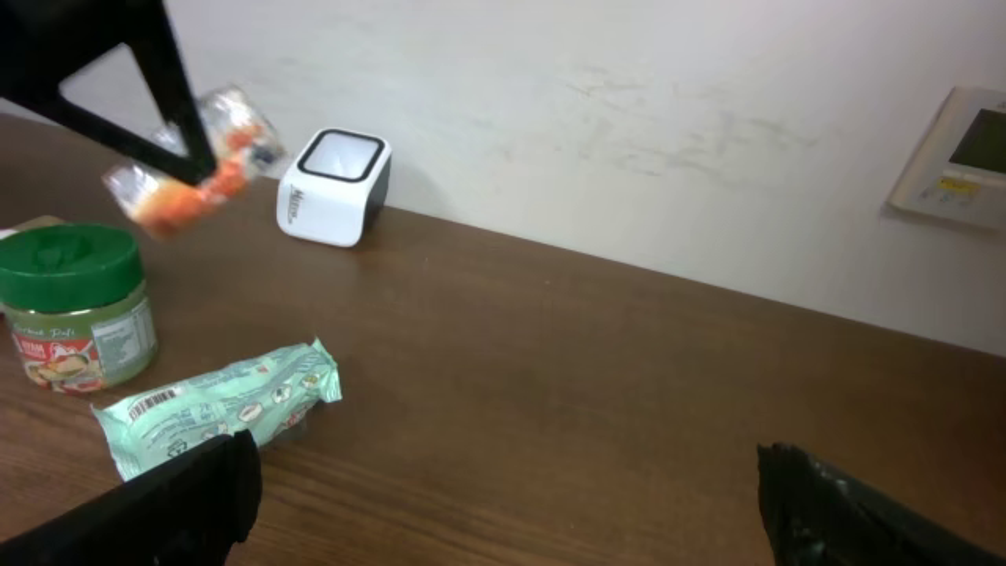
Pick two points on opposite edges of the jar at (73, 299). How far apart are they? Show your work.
Actual size: about 10.0 cm
Endpoints: (59, 225), (91, 391)
Size in the image = sqrt((91 - 59)^2 + (391 - 225)^2) = 169 px
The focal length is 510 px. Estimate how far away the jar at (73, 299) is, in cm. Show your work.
Depth = focal length * actual size / size in the image = 510 * 10.0 / 169 = 30.2 cm
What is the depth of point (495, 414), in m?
0.36
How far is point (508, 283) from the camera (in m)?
0.53
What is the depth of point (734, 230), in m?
0.59
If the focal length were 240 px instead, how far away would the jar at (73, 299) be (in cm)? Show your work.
Depth = focal length * actual size / size in the image = 240 * 10.0 / 169 = 14.2 cm
